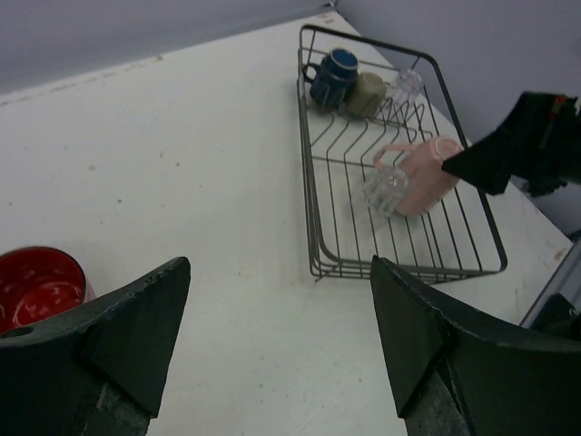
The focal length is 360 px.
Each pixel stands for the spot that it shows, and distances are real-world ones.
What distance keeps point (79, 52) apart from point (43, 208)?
266 mm

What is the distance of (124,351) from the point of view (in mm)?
91

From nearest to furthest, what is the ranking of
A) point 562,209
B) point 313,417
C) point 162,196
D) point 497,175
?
point 497,175, point 313,417, point 162,196, point 562,209

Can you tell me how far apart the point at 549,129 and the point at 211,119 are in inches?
17.30

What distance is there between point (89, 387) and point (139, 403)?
0.03 m

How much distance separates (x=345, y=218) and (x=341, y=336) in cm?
17.5

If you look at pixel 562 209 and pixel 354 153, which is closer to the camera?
pixel 354 153

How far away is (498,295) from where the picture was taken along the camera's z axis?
1.826 feet

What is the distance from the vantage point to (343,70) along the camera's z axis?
0.55 metres

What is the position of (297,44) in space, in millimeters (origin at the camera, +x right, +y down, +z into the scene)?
(2, -352, 705)

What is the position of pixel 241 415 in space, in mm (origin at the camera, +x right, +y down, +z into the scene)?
(-59, 209, 378)

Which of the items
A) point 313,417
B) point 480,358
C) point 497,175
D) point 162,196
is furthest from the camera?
point 162,196

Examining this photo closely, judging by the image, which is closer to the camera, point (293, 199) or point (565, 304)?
point (293, 199)

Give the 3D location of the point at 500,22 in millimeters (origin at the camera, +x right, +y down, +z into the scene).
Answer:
(366, -356, 627)

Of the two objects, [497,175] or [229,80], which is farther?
[229,80]

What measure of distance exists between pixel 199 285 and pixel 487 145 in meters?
0.36

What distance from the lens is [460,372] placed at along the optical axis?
77 mm

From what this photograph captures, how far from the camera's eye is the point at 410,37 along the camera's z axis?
2.489ft

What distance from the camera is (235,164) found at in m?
0.53

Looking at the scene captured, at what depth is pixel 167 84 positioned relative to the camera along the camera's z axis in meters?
0.56

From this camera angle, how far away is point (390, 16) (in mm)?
770

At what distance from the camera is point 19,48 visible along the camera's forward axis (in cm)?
47.5

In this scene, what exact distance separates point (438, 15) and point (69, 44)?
0.66 m
